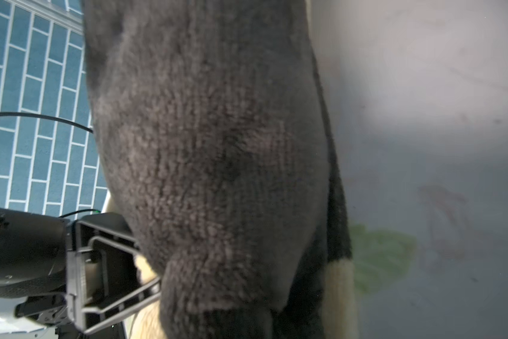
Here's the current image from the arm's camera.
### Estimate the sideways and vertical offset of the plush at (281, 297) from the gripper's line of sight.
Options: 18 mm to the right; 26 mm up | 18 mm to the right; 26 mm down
18 mm to the right; 26 mm up

